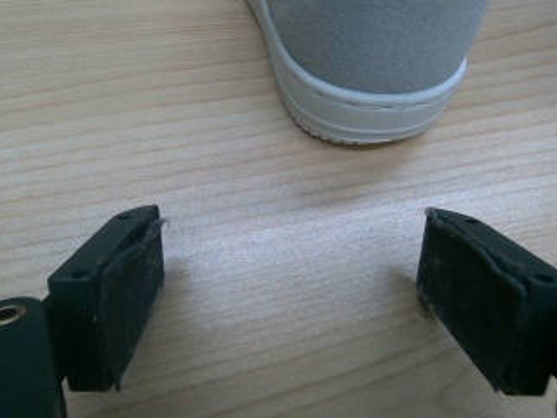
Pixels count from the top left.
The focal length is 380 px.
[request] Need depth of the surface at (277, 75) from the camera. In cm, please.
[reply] Around 13.0 centimetres.
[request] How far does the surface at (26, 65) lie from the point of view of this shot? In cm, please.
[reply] Around 14.0 centimetres.
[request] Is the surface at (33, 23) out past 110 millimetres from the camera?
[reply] Yes.
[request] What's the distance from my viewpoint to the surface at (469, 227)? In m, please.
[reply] Around 0.082 metres.
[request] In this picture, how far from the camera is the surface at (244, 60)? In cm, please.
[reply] Around 14.7 centimetres.
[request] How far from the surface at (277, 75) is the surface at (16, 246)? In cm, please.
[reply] Around 9.8 centimetres.
